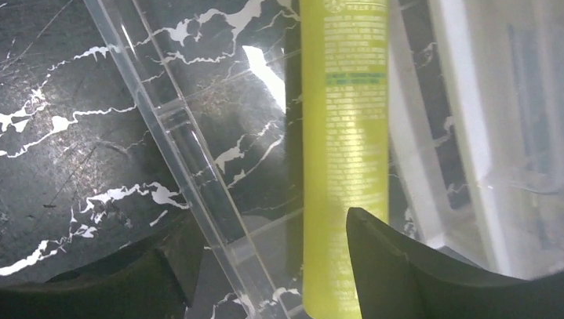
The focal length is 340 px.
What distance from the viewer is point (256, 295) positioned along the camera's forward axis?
0.662 feet

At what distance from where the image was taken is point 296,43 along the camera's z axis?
0.184 meters

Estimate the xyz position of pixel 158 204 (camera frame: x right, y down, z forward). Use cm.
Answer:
(-6.4, 2.4, 17.5)

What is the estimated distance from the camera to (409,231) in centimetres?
23.0

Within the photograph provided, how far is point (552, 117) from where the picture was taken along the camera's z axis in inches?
10.09

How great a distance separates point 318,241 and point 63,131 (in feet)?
0.427

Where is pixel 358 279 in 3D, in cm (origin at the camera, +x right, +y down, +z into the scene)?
(2.9, 4.5, 12.6)

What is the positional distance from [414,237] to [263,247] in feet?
0.355

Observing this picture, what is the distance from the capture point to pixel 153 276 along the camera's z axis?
84 millimetres

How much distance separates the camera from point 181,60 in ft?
0.548

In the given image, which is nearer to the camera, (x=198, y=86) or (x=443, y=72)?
(x=198, y=86)

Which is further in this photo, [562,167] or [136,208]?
[562,167]

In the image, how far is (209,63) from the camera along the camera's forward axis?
6.76 inches

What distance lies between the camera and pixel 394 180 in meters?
0.219

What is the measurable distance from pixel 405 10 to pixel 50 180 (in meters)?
0.209

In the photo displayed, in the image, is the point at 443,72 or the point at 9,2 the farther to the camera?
the point at 443,72

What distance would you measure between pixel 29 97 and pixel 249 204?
115 millimetres
